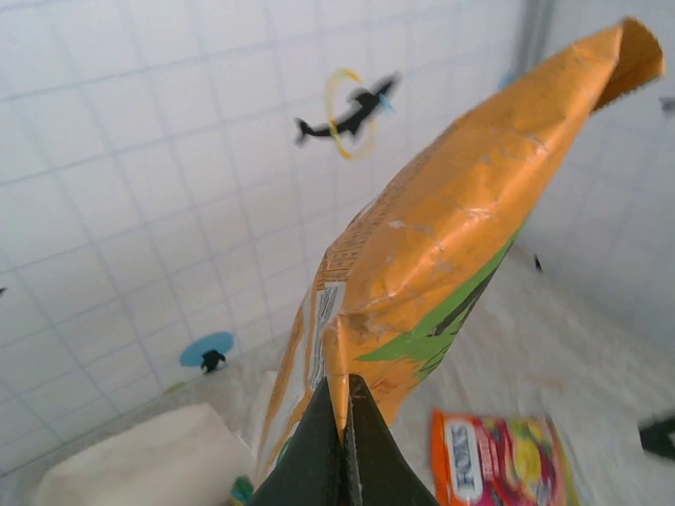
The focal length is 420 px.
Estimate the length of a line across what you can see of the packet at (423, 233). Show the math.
True size ≈ 3.7 cm
Opposite edges: (376, 197), (488, 283)
Size in the image = √((488 - 376)² + (283 - 197)²) = 141 px
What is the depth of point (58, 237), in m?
0.456
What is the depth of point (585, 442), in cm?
53.2
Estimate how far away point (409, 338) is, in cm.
10.2
